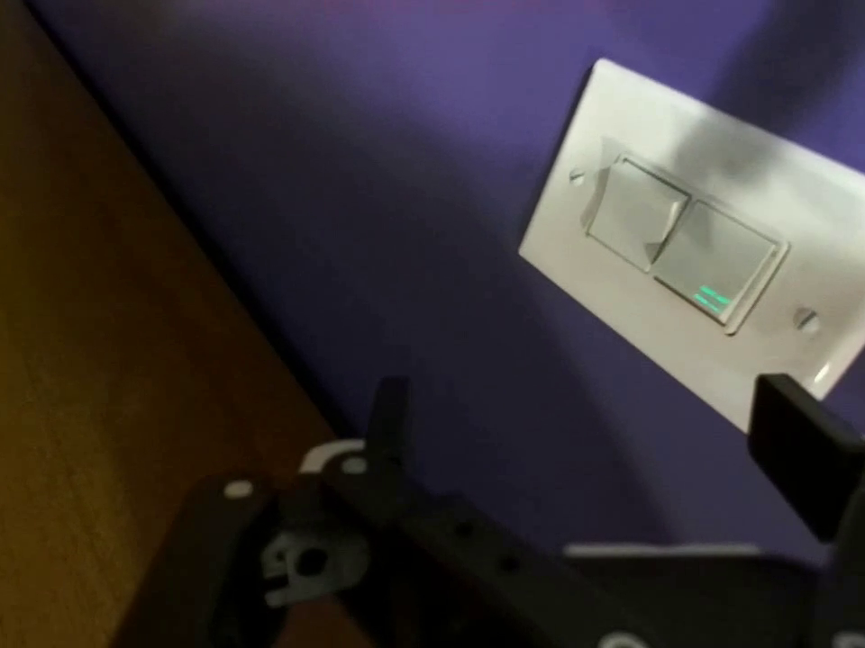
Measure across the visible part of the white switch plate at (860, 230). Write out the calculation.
Physical span ≈ 8.0 cm
Edges: (671, 374), (777, 136)
Span in pixels = sqrt((777 - 671)^2 + (374 - 136)^2) = 261 px
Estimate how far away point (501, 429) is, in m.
0.297
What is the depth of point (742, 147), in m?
0.197
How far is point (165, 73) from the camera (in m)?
0.554
